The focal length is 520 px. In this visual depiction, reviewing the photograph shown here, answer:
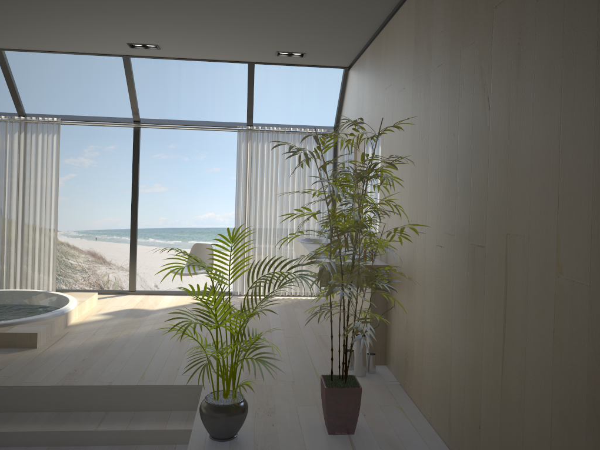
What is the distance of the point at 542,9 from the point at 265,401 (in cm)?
263

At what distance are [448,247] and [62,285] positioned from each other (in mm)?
14796

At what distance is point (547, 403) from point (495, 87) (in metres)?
1.31

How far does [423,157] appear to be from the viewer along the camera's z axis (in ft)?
10.7

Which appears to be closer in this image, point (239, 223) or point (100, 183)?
point (239, 223)

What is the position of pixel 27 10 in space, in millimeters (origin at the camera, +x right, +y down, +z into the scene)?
(-2265, -1781, 4234)

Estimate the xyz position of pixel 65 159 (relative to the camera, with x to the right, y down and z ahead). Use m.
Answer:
(-6.84, -1.91, 15.10)

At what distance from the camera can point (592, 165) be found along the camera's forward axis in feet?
5.39

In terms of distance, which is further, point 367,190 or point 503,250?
point 367,190

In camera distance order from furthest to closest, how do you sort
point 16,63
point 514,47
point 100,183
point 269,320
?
point 100,183, point 16,63, point 269,320, point 514,47

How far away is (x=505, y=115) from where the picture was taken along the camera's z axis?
2.21m

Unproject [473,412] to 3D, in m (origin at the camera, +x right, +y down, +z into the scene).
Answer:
(0.82, 0.88, 2.51)

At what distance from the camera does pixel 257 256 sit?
647cm

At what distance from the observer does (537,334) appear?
6.44 ft

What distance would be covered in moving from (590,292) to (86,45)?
5177 millimetres

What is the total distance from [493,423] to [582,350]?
76 cm

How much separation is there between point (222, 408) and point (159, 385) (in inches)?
38.5

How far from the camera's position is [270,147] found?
6.39 meters

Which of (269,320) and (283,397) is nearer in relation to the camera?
(283,397)

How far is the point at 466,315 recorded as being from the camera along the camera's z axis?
260 centimetres

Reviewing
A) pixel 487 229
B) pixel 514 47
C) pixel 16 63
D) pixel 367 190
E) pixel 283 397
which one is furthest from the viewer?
pixel 16 63

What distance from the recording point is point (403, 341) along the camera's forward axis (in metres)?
3.63

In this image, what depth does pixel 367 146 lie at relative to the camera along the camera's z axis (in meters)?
4.87
